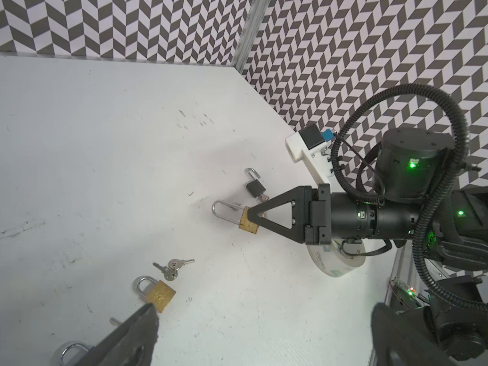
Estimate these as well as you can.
<question>If this picture were projected onto a translucent screen, which side would the tape roll be on for someone watching from behind it: right or left?</question>
<answer>Left</answer>
<question>To back off from the tape roll, should the gripper head right or left in the camera's view?</question>
<answer>Left</answer>
<question>Would an on-camera flash light the brass padlock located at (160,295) more strongly than the tape roll?</question>
<answer>Yes</answer>
<question>Which direction in the picture, left or right, would the small silver key located at (175,263) travel if it were pushed directly away from the gripper?</question>
<answer>Left</answer>
<question>Should the gripper head right in the camera's view if it wants to get sideways closer to the brass padlock?</question>
<answer>No</answer>
<question>If the two objects were actually the same size, which would look smaller in the image, the brass padlock or the tape roll?</question>
<answer>The tape roll</answer>
